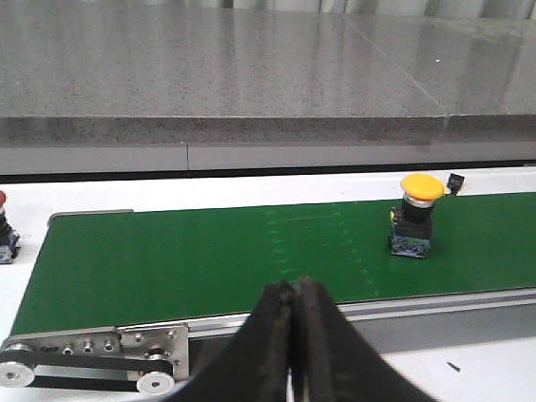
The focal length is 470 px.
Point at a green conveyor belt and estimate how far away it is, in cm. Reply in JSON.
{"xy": [108, 270], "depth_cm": 40.7}
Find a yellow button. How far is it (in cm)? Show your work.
Location: (421, 185)
Endpoints: (401, 181), (443, 192)
Span in the image = √((443 − 401)² + (192 − 181)²) = 43 px
Physical span ≈ 4.0 cm
Distance = focal length × physical span / span in the image = 470 × 4.0 / 43 = 43.7 cm
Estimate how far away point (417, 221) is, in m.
0.449
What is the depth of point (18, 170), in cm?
62.5
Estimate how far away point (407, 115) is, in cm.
67.9
